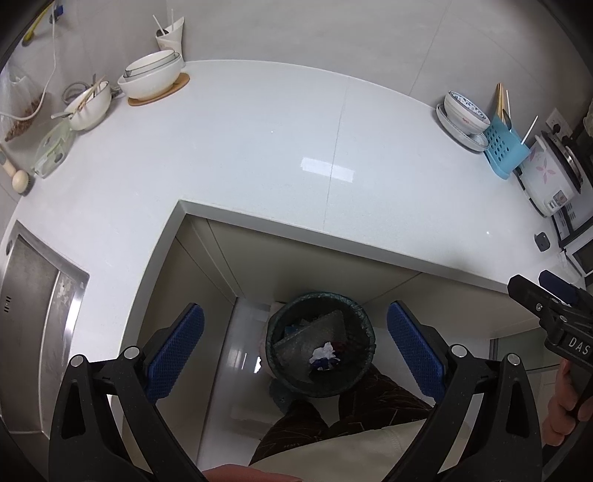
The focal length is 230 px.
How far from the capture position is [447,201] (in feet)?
1.217

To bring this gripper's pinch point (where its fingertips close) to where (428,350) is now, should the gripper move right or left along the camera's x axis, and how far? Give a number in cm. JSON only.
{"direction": "right", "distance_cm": 4.9}

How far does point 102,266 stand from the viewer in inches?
10.32

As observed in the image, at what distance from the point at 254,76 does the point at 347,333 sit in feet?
2.582

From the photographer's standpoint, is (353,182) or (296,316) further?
(296,316)

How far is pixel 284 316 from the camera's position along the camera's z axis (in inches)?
23.94

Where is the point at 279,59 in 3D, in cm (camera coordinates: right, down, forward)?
(-3.7, -45.0, 42.4)

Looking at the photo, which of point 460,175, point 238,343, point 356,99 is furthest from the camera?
point 238,343

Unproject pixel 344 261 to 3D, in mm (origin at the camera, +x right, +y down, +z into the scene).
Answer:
(90, 33, 412)

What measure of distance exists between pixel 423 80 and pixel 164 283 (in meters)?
0.702

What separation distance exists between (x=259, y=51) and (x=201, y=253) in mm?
515

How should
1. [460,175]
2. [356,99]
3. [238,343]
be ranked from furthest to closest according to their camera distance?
[238,343] → [356,99] → [460,175]

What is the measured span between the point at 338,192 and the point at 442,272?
0.729 feet

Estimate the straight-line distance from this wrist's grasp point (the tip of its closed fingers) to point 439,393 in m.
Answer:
0.093

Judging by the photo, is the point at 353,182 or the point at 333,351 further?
the point at 333,351

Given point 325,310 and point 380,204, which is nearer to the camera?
point 380,204

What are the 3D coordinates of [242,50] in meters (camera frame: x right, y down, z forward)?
(-0.131, -0.482, 0.409)

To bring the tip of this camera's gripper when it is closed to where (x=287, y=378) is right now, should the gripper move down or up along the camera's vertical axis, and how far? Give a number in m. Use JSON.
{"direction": "down", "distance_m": 0.332}

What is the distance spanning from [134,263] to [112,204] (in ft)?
0.464

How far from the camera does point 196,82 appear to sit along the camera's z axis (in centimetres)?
48.5

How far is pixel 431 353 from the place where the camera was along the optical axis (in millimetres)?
64

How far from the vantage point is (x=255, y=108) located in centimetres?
43.0

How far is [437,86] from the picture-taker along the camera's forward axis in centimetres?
36.4

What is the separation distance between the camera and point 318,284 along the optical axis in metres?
0.548

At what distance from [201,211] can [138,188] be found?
13.7 centimetres

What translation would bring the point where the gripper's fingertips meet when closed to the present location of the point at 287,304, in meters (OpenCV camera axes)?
(-0.018, 0.128, 0.464)

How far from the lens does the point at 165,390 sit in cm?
6.1
